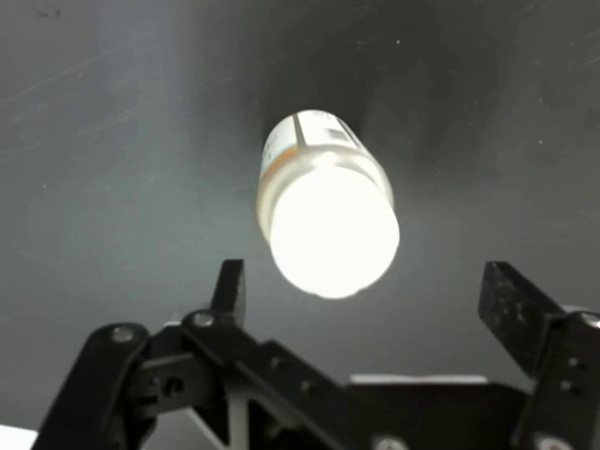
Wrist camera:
depth at the bottle seen at (330,225) (centimeters)	14.5
pixel (492,107) camera distance (centimeters)	23.8
point-to-point distance pixel (88,379)–the bottle seen at (330,225) (centimeters)	8.1
pixel (17,48) distance to camera (centimeters)	21.3
pixel (128,397) depth (centimeters)	9.3
true distance pixel (128,397) to pixel (492,107) (centimeters)	21.8
pixel (88,379) camera range (centimeters)	9.2
